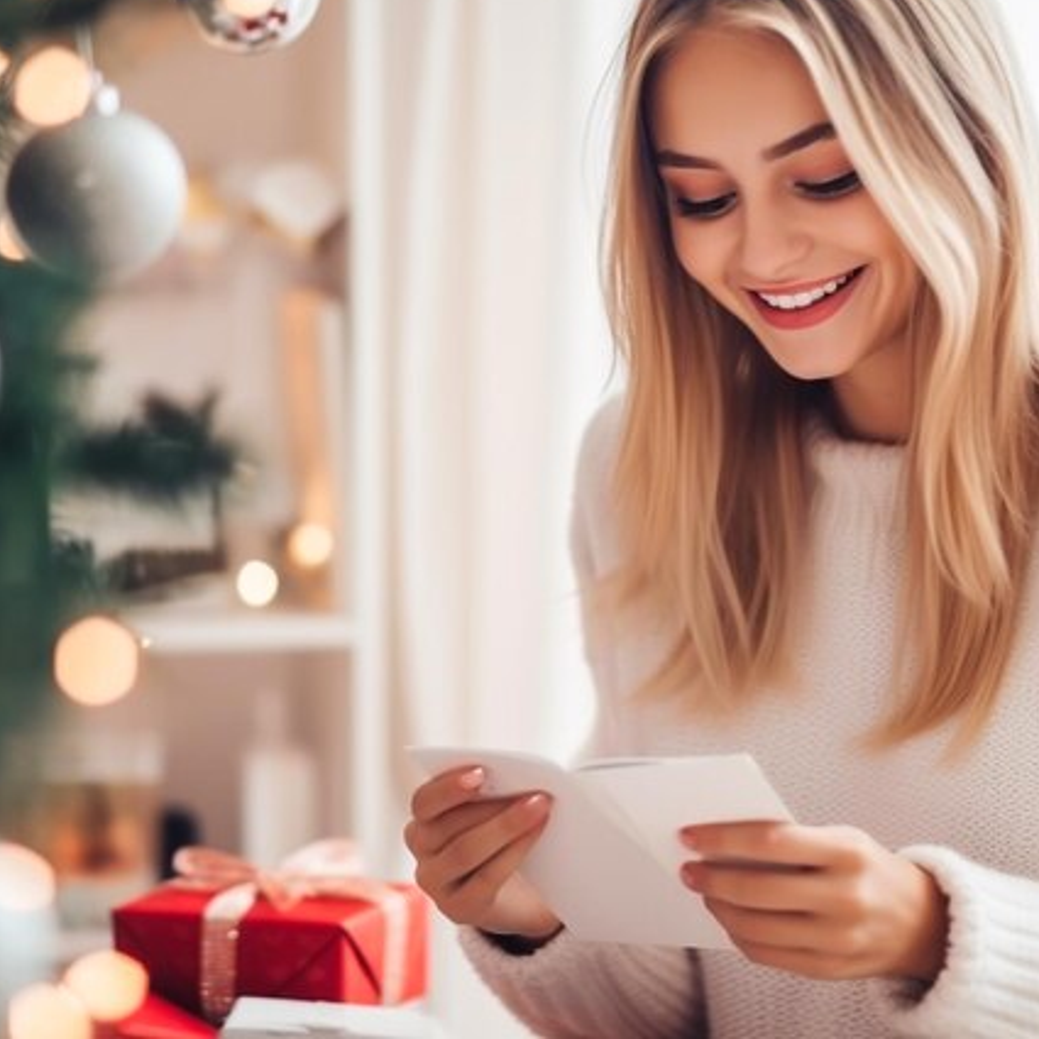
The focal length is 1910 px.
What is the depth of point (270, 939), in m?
1.266
